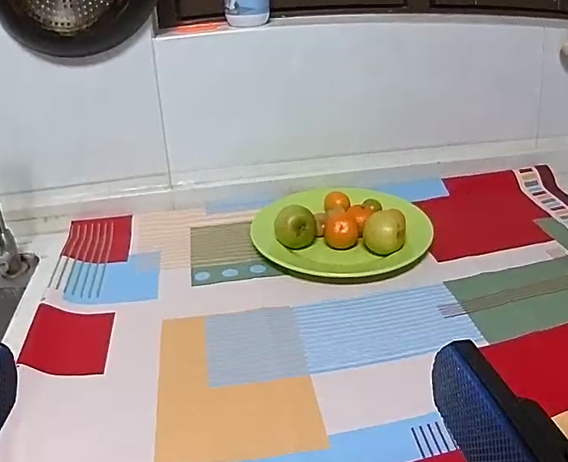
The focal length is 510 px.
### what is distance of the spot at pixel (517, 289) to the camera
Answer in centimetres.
The spot at pixel (517, 289) sits about 50.2 centimetres away.

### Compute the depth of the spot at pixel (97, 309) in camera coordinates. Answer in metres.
I'd estimate 0.500 metres.

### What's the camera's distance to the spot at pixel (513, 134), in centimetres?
About 74.8 centimetres from the camera.

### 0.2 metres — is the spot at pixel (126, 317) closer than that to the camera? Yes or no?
no

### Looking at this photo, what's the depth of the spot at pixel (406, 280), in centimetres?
It's 53.5 centimetres away.

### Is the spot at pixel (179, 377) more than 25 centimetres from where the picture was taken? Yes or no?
yes

